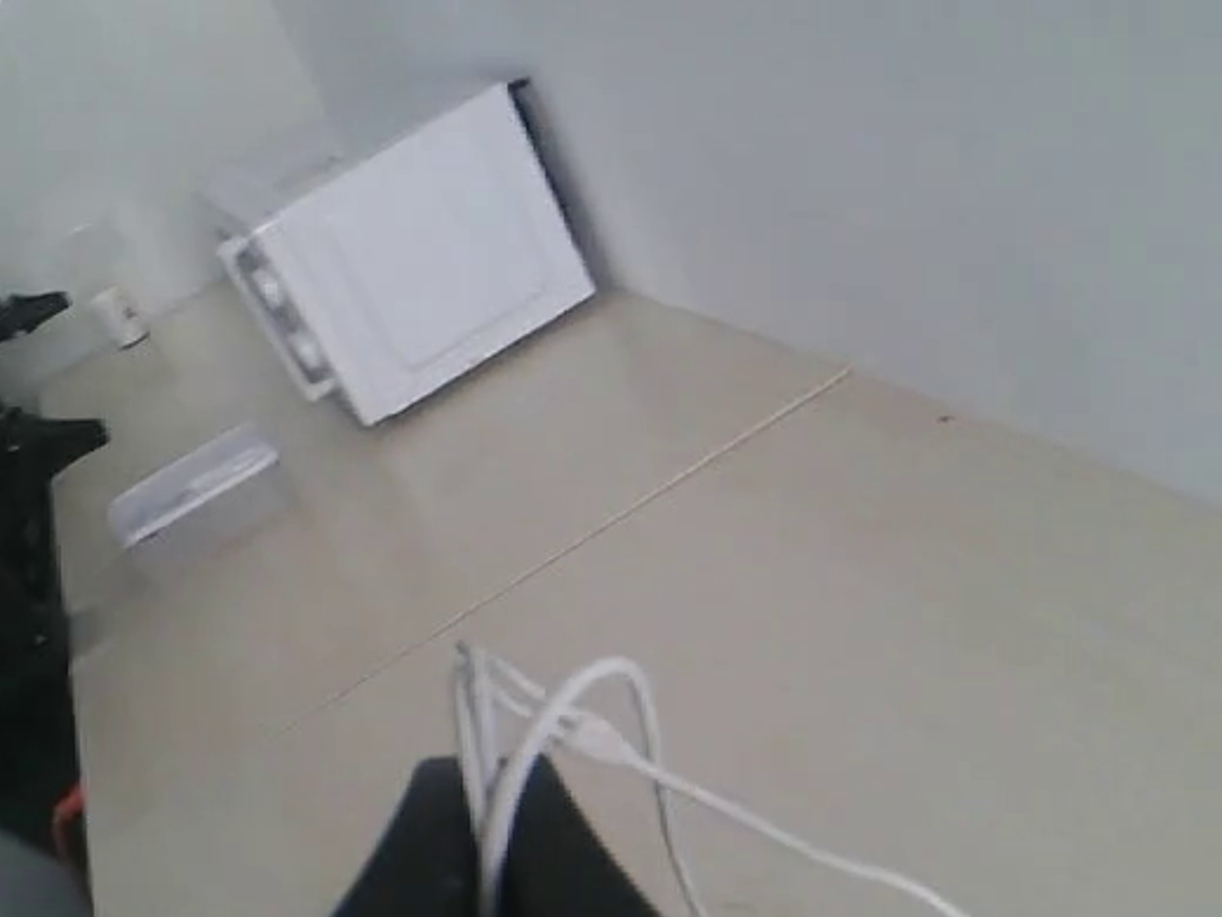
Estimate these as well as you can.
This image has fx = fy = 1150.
the white appliance at pixel (400, 245) measured width: 0.35 m
camera-to-white appliance at pixel (400, 245) distance: 1.21 m
